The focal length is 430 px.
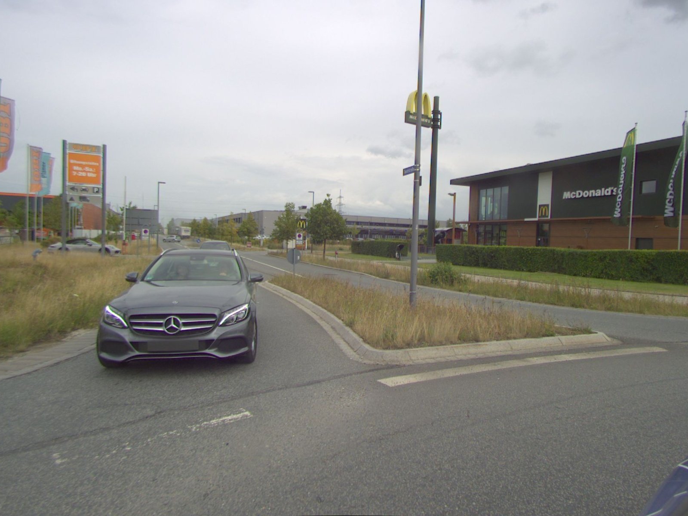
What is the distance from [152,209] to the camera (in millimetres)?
50963

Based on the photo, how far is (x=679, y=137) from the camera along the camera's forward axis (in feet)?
97.0

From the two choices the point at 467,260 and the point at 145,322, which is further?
the point at 467,260

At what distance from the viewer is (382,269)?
875 inches

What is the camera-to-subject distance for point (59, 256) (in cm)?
2230

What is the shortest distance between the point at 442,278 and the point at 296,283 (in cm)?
736

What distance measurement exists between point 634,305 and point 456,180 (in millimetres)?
42577

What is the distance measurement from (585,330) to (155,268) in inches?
288

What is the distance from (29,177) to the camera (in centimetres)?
4147

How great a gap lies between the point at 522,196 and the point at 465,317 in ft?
142

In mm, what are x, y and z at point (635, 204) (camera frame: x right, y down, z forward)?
(23583, -4212, 34219)

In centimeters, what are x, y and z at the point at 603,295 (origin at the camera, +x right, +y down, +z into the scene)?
(837, 117, 1372)

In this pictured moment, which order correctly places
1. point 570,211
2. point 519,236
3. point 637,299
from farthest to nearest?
1. point 519,236
2. point 570,211
3. point 637,299

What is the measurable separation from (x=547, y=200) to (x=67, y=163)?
40.8 metres

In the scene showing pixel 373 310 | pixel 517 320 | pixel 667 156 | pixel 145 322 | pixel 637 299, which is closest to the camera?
pixel 145 322

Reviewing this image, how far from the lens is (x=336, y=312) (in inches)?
356

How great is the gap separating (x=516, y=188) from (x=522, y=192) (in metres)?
1.02

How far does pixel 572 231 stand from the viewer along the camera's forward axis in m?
39.8

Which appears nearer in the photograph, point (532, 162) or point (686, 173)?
point (686, 173)

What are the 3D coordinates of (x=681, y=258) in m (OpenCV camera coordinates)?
(15.63, 0.00, 19.57)

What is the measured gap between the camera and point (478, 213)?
5230 centimetres

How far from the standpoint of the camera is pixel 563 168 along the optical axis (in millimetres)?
40522

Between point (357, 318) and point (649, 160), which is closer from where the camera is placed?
point (357, 318)
